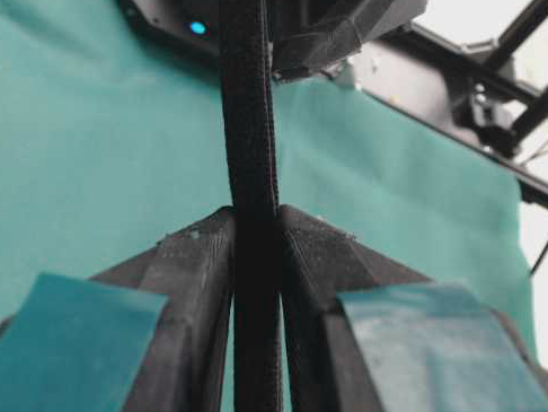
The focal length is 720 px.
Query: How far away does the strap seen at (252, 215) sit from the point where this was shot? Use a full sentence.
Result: The strap seen at (252, 215) appears at a camera distance of 15.0 cm.
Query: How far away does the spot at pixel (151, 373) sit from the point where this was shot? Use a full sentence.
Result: The spot at pixel (151, 373) appears at a camera distance of 7.2 cm.
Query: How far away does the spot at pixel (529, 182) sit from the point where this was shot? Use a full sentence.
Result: The spot at pixel (529, 182) appears at a camera distance of 72.8 cm.
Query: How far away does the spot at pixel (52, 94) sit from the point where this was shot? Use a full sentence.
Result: The spot at pixel (52, 94) appears at a camera distance of 48.7 cm.
